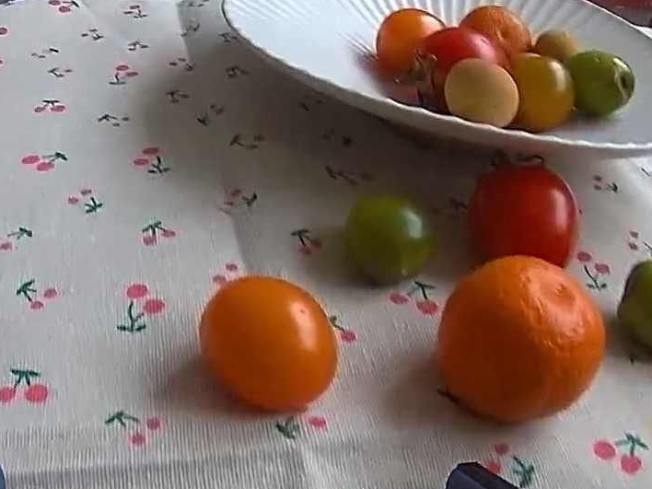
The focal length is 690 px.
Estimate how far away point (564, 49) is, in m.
0.26
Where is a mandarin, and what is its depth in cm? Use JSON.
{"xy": [518, 350], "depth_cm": 14.5}
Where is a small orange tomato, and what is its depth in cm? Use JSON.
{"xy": [267, 343], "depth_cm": 15.5}
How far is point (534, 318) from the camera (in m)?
0.14
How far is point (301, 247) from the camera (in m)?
0.21
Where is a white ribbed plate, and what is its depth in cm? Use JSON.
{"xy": [311, 14], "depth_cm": 29.2}
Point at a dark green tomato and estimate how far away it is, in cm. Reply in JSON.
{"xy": [387, 238], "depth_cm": 19.0}
